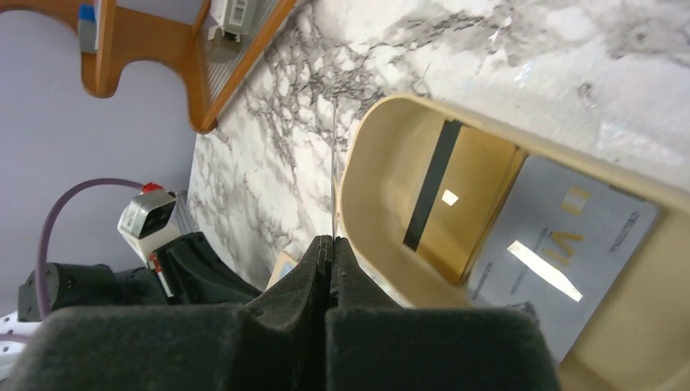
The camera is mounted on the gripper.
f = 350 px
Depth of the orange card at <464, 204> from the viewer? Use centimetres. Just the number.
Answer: 20.1
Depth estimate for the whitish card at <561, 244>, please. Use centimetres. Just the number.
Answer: 16.0
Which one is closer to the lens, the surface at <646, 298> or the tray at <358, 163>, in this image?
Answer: surface at <646, 298>
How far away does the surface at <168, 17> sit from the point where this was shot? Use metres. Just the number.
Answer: 0.563
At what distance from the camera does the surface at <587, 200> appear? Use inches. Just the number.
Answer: 6.0
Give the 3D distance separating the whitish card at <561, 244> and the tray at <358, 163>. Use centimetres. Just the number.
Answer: 12.3
